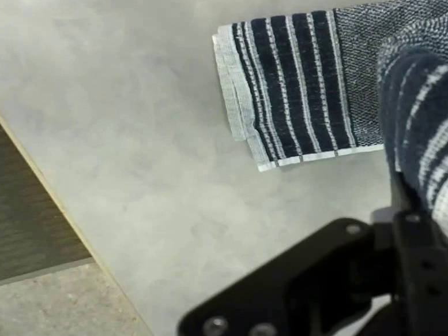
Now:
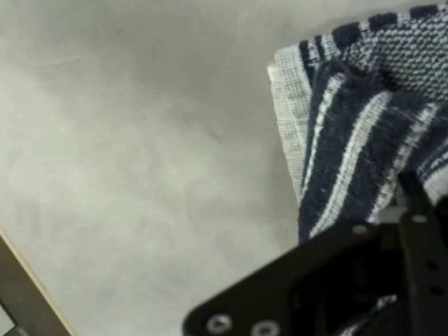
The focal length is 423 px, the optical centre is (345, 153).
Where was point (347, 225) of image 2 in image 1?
on the gripper
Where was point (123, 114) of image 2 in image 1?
[115, 54]
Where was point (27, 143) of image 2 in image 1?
[40, 69]
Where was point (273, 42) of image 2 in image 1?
[217, 21]
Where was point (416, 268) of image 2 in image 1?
on the gripper
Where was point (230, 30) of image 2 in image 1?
[191, 11]
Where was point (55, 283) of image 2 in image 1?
[50, 168]
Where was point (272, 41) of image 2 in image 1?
[217, 20]
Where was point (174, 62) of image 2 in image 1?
[154, 25]
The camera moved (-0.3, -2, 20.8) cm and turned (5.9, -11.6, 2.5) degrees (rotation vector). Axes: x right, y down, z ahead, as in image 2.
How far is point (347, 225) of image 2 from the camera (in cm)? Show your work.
In image 1: it moves with the camera, so can't triangulate
Depth by eye ≈ 11.9 cm
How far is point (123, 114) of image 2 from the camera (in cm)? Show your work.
In image 1: (115, 54)
Lens distortion: small
Corrected for the turn = (115, 54) rotated by (-5.9, 11.6, -2.5) degrees = (216, 113)
Disparity in x = 216 - 123 = 93 px
Pixels from centre = 216 - 345 = -129 px
Depth = (focal length × move right - pixels from centre × move ahead) / disparity = (423 × (-0.3) - (-129) × 20.8) / 93 = (-126.9 - (-2683.2)) / 93 = 2556.3 / 93 = 27.5 cm
